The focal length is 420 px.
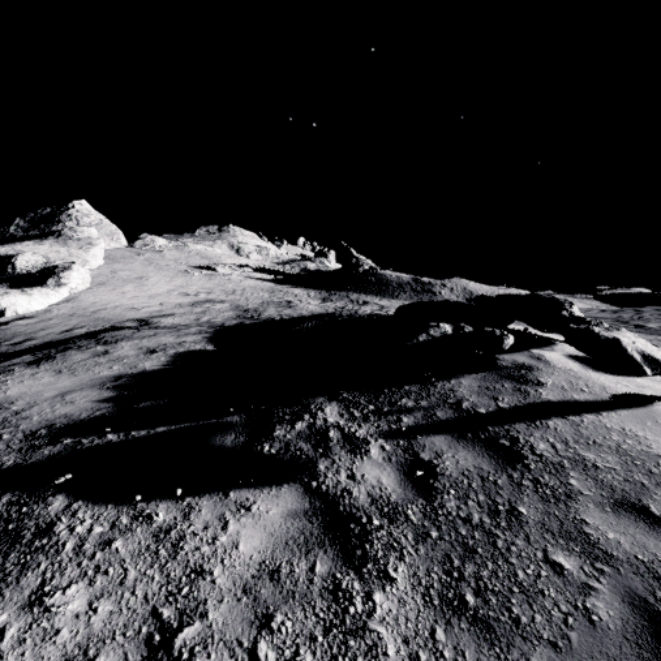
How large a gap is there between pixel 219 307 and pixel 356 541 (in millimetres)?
23562

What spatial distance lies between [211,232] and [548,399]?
210 ft

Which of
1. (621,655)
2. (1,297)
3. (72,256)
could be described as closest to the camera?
(621,655)

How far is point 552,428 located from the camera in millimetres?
4920

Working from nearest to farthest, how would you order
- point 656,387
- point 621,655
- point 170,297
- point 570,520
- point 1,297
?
point 621,655 < point 570,520 < point 656,387 < point 1,297 < point 170,297

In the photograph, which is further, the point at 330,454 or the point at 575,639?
the point at 330,454

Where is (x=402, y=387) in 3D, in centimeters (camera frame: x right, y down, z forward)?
(111, 88, 624)

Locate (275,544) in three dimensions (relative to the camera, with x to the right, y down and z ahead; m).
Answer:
(-0.43, 1.73, 3.35)

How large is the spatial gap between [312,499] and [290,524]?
0.37 m

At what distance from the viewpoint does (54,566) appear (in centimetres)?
302

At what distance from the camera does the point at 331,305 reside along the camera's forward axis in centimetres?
3121

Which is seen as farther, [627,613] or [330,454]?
[330,454]

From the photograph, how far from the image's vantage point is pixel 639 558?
312 cm

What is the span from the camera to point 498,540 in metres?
3.42

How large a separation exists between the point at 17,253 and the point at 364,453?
125 feet

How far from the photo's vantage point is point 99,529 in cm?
336

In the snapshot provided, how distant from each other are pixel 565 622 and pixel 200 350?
900 centimetres

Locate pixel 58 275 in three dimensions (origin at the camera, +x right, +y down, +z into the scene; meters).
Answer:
(-16.38, -3.25, 26.66)

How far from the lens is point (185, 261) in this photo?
45.1 m

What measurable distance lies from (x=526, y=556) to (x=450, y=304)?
6.73m

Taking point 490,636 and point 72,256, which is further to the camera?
point 72,256

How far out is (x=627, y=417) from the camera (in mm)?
5066

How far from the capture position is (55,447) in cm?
471
